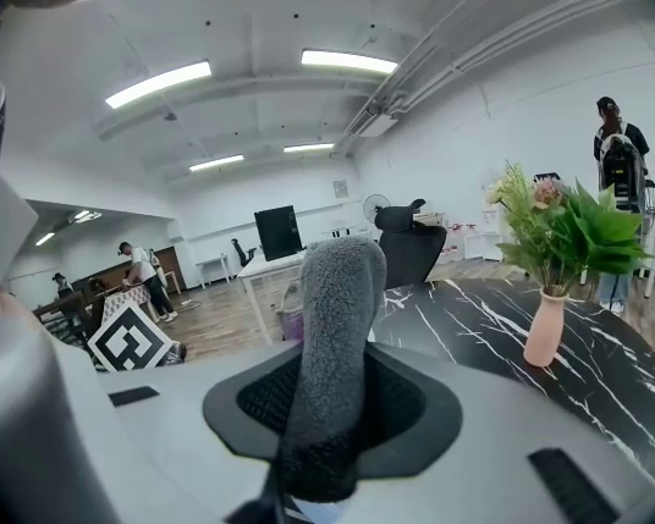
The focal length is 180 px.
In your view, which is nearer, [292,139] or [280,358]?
[280,358]

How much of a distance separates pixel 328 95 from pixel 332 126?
1170mm

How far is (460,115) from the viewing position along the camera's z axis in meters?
1.945

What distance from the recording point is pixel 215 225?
456.3 cm

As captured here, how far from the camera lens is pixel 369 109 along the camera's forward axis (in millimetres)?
2877

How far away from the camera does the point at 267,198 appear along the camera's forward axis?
4808 mm

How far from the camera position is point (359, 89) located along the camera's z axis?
2.569m

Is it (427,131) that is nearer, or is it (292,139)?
(427,131)

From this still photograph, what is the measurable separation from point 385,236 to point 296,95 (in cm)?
342.2

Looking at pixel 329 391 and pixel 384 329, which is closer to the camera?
pixel 329 391

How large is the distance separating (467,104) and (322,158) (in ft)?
13.217

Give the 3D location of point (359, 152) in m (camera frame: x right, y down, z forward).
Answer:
(0.955, -3.345, 4.988)

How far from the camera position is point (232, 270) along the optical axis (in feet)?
16.364

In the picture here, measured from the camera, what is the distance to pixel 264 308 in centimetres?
271.4

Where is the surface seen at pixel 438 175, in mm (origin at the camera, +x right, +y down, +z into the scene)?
(1983, -1556, 2773)

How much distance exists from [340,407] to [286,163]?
560.0 centimetres

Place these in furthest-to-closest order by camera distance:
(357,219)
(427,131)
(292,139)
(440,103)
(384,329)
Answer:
(357,219)
(292,139)
(427,131)
(440,103)
(384,329)

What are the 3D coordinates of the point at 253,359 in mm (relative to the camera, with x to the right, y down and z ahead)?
(-34, 45, 77)

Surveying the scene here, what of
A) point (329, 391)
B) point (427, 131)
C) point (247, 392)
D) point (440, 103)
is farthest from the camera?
point (427, 131)

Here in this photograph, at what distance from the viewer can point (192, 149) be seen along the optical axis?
3.275 meters

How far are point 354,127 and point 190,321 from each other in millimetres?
5131

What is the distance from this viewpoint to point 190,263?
4.554 metres

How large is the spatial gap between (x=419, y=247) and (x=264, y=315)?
90.96 inches
